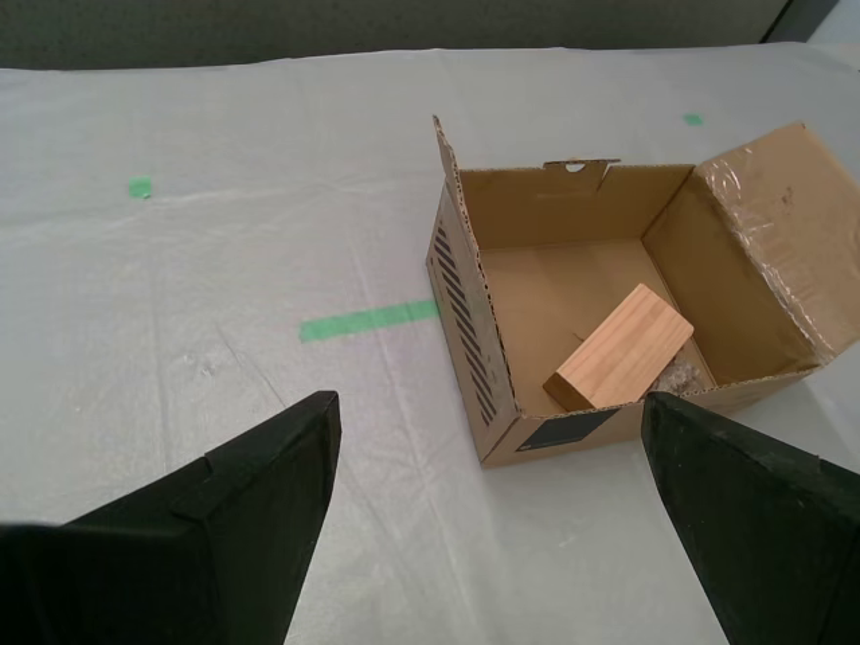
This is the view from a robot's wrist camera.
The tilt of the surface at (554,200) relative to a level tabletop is 89 deg.
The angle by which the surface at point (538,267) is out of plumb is 88 deg.
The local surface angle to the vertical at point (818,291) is 36 deg.
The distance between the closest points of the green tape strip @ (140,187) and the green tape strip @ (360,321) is 7.6 inches.
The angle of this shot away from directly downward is 32 deg.
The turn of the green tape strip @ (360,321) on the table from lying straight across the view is 17 deg.
